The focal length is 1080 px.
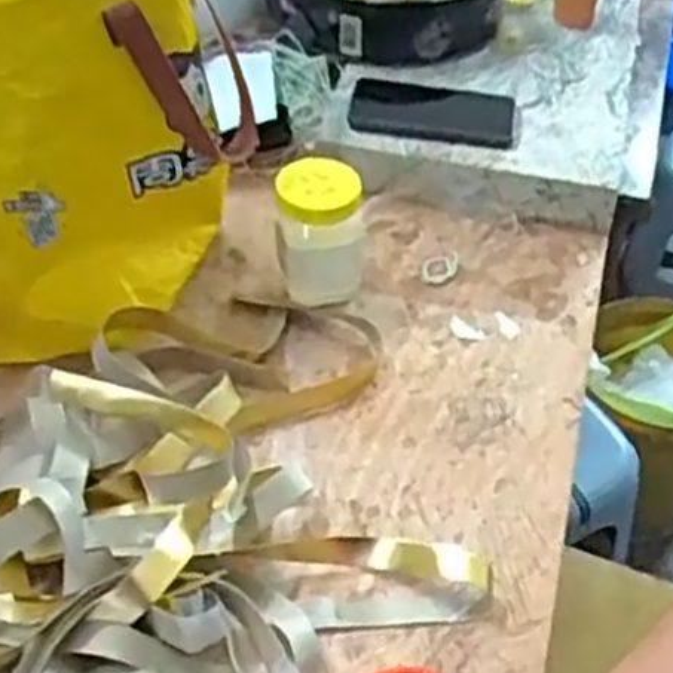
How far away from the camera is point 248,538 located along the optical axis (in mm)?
778

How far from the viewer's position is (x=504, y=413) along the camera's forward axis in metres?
0.900

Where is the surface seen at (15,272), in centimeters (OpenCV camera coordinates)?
(-23.6, -4.3, 85.0)

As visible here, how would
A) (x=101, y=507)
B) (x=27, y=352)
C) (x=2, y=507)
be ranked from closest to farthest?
(x=2, y=507) < (x=101, y=507) < (x=27, y=352)

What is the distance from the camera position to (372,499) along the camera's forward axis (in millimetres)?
837

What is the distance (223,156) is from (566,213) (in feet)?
1.120

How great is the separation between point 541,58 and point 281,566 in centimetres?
69.9

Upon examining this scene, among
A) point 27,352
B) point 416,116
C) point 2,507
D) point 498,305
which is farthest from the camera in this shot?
point 416,116

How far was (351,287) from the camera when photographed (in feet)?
3.251

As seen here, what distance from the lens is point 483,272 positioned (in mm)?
1039

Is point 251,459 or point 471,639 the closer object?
point 471,639

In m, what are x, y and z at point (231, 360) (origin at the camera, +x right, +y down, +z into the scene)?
(-0.085, 0.022, 0.909)

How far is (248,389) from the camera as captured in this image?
0.905m

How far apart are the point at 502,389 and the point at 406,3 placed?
0.472 metres

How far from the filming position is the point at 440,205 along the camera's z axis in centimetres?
109.8

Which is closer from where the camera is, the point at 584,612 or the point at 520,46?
the point at 584,612

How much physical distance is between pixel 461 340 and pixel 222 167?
0.822 feet

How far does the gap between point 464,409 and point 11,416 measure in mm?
358

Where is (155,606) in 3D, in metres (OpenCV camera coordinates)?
(-0.119, 0.177, 0.706)

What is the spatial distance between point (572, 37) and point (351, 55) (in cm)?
25.4

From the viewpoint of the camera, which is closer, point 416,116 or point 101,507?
point 101,507

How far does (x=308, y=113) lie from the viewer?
117.3 cm

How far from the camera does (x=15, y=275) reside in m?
0.851
